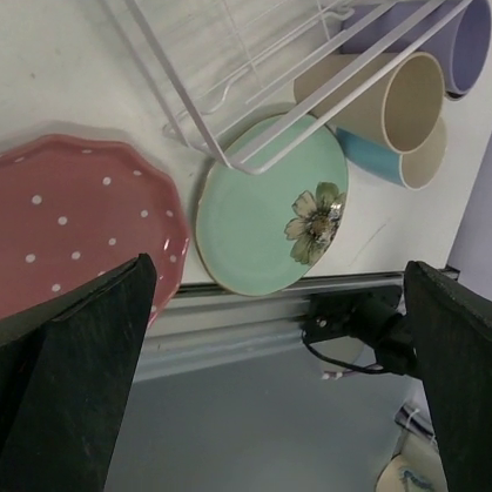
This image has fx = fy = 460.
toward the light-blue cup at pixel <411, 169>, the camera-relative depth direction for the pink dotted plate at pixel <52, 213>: farther
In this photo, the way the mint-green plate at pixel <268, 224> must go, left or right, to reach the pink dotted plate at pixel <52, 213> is left.
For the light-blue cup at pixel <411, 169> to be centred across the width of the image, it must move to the left.
